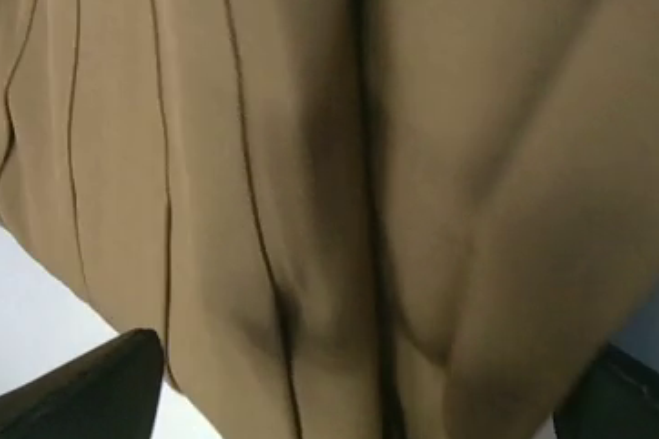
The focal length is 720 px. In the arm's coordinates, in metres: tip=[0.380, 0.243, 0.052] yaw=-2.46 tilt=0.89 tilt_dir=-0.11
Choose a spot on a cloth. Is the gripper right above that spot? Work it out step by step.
Cloth: at (364, 102)
Where the gripper would land: (353, 342)
Gap right in the image: about 0.003 m
Gap up in the image: about 0.049 m
Image right, in the arm's axes = (cos(yaw), sin(yaw)) = (cos(-2.46), sin(-2.46)) = (-0.777, -0.630)
Image up, in the arm's axes = (-sin(yaw), cos(yaw)) = (0.630, -0.777)
Move = gap right * image right + gap up * image up = 0.003 * (-0.777, -0.630) + 0.049 * (0.630, -0.777) = (0.029, -0.040) m
Target = tip + move = (0.380, 0.243) + (0.029, -0.040) = (0.409, 0.203) m
Length of the move = sqrt(0.029^2 + (-0.040)^2) = 0.049 m
Lined up (within 0.02 m)? 0.049 >= 0.02, so no
